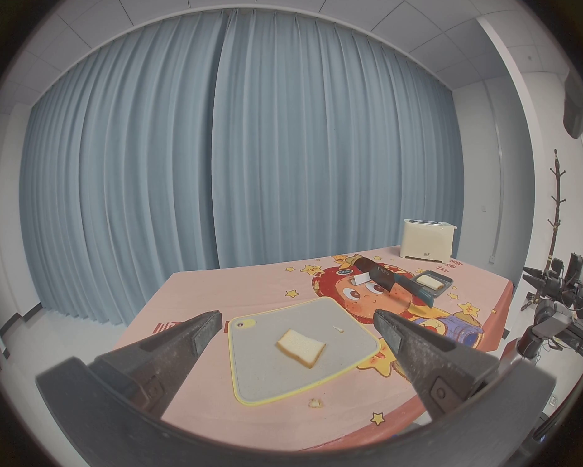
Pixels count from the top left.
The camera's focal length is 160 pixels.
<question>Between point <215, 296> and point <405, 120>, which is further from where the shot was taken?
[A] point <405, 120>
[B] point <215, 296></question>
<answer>[A] point <405, 120></answer>
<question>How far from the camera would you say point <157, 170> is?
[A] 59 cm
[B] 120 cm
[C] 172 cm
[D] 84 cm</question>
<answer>[D] 84 cm</answer>
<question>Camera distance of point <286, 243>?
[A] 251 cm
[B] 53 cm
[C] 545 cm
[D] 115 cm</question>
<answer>[D] 115 cm</answer>
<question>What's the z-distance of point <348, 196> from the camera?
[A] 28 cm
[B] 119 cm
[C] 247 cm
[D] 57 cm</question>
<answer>[B] 119 cm</answer>
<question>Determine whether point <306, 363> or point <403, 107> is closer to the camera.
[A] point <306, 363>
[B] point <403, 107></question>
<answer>[A] point <306, 363></answer>
